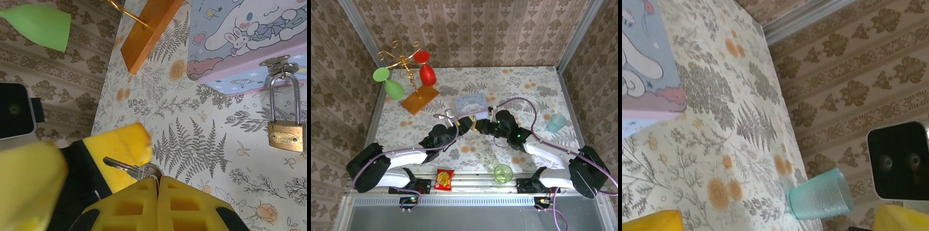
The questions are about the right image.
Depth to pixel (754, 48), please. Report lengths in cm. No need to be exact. Roughly 70 centimeters.
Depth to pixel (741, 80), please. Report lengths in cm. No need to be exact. Roughly 56 centimeters.
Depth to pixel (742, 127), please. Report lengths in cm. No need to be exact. Roughly 49 centimeters.
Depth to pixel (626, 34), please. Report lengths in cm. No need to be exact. Roughly 22 centimeters.
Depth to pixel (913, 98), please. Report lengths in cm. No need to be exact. Roughly 68 centimeters.
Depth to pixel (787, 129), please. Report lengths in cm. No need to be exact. Roughly 69 centimeters.
